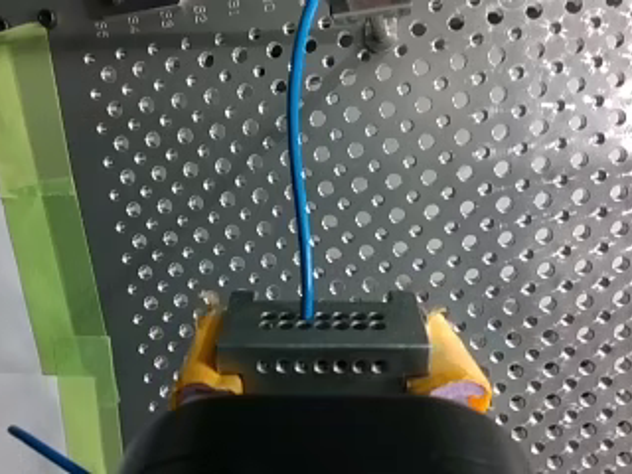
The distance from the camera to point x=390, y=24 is 0.329 m.
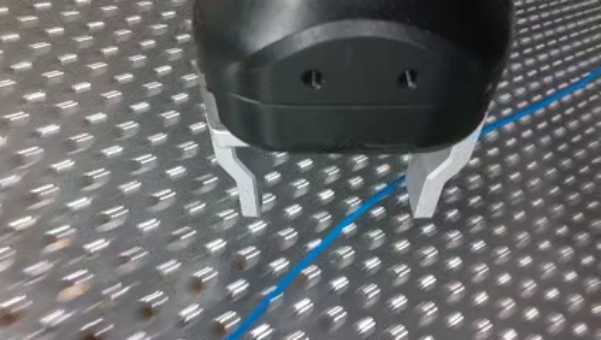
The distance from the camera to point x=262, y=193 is 0.201 m.
